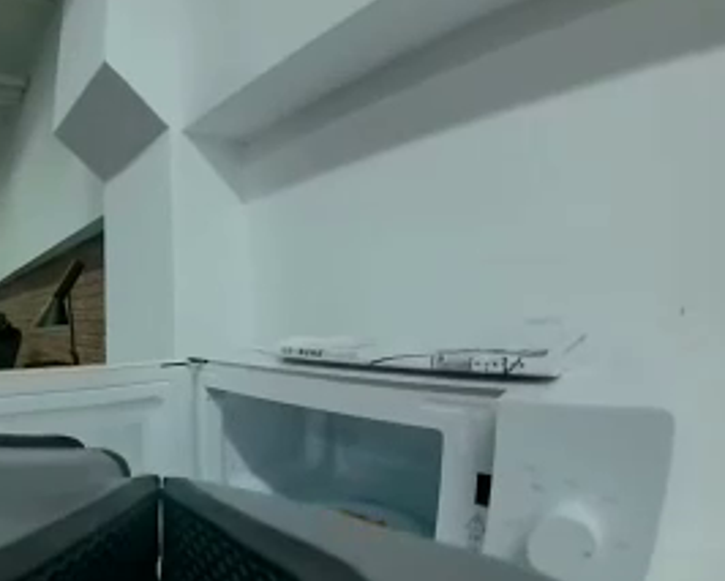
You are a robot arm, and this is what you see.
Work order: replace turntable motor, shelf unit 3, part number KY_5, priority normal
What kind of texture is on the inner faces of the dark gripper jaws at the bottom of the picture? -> A small, raised, repeating pattern
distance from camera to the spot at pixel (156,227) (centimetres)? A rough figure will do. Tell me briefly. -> Maybe 81 centimetres.
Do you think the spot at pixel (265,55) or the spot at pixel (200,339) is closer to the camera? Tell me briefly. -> The spot at pixel (265,55) sits closer.
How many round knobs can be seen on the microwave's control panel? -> One
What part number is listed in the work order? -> KY_5
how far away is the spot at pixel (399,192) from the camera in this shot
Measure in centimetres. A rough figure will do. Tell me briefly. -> I'd say 72 centimetres.
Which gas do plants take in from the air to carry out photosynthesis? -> Carbon dioxide
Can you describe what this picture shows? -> A dark gripper is in front of an open white microwave with some flat items on top, against a pale wall, with a lamp in the background on the left.
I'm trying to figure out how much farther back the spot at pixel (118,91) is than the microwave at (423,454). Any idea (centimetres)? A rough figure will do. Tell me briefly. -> Around 13 centimetres, I think.
